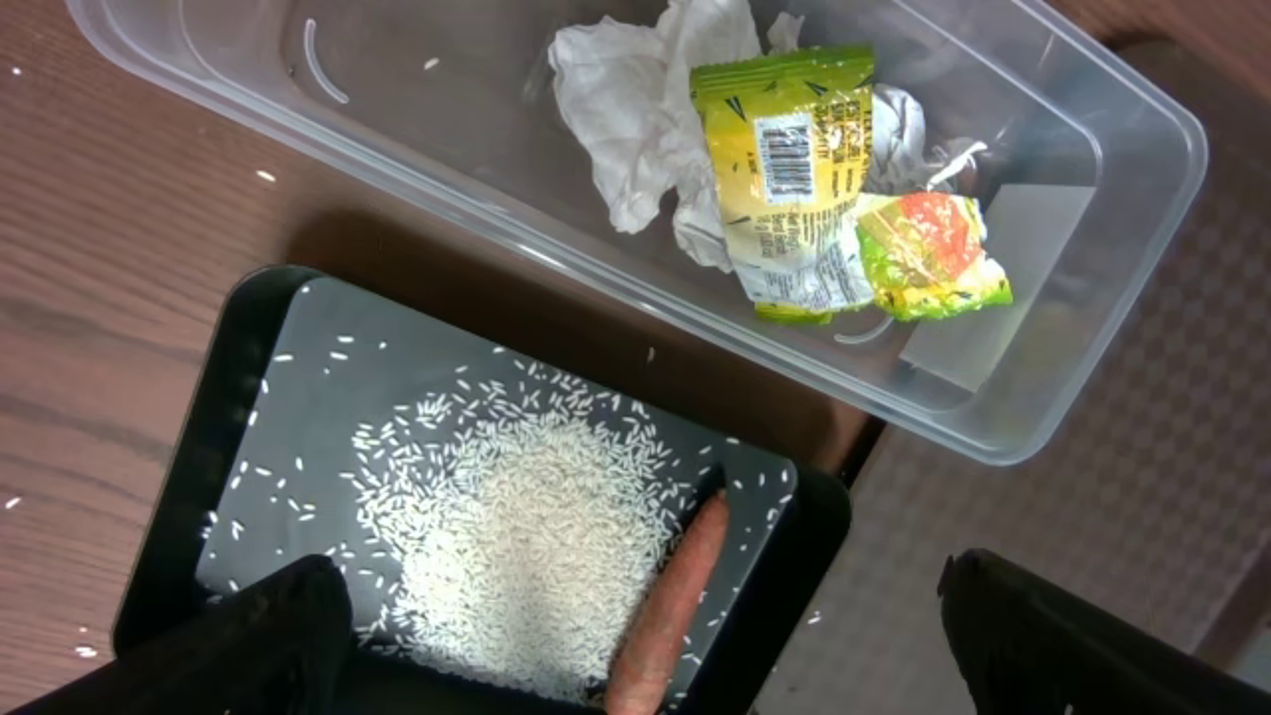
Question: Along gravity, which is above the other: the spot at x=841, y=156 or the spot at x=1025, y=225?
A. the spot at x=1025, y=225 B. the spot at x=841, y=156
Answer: B

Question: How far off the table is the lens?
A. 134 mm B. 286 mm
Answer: B

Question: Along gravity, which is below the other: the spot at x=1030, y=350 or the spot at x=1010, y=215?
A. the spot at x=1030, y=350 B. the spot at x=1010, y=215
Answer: B

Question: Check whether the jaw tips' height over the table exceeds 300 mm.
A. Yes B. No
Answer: B

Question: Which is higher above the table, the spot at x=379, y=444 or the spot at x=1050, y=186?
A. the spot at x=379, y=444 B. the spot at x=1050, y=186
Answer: B

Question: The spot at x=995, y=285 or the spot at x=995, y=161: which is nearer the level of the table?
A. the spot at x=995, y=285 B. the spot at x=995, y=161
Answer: B

